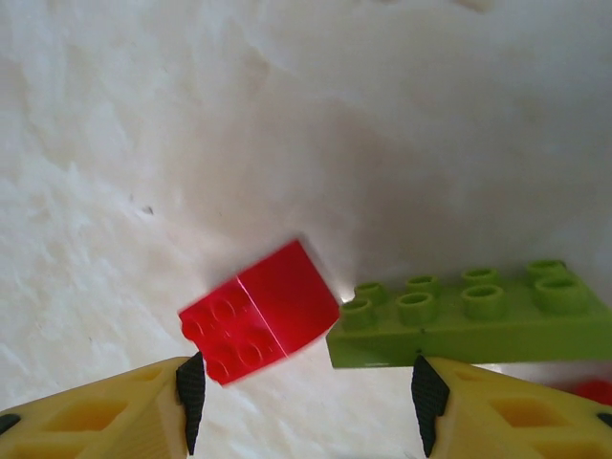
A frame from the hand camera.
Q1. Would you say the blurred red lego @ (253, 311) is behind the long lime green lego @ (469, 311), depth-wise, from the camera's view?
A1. Yes.

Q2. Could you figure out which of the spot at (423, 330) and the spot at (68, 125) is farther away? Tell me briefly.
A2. The spot at (68, 125), I'd say.

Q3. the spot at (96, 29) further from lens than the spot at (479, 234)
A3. Yes.

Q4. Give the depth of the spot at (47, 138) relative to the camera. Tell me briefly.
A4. About 16.9 cm.

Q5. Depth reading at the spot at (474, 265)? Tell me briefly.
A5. Roughly 11.1 cm.

